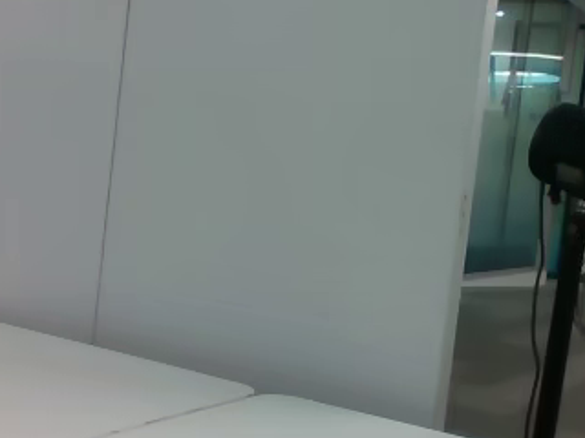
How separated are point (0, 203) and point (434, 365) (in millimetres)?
524

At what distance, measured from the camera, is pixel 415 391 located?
3.372 ft

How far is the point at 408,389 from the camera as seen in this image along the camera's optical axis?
1030 mm

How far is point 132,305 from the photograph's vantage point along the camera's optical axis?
1.17m

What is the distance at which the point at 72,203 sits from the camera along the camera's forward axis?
119.7 centimetres

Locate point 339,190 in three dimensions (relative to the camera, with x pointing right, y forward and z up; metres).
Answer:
(0.044, 1.057, 0.027)

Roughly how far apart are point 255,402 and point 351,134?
266mm

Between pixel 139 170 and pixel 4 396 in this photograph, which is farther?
pixel 139 170

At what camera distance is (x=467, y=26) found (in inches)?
39.36

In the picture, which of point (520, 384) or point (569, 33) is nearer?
point (520, 384)

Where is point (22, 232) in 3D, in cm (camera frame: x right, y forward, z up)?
(-29.5, 122.6, -1.5)

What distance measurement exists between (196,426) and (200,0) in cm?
44.7

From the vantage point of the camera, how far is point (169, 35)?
1.14m

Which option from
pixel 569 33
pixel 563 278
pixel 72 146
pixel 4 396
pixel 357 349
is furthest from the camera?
pixel 569 33

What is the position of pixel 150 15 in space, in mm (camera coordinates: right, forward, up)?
(-146, 1146, 210)

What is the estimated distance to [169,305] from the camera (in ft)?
3.76

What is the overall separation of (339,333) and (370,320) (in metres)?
0.04

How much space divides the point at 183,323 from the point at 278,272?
12.2cm

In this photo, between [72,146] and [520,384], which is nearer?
[72,146]

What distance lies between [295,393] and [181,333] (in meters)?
0.14

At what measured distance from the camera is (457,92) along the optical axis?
1.00 metres

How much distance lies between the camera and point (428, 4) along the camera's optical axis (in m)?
1.01

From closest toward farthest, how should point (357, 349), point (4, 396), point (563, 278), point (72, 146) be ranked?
point (4, 396) → point (357, 349) → point (72, 146) → point (563, 278)
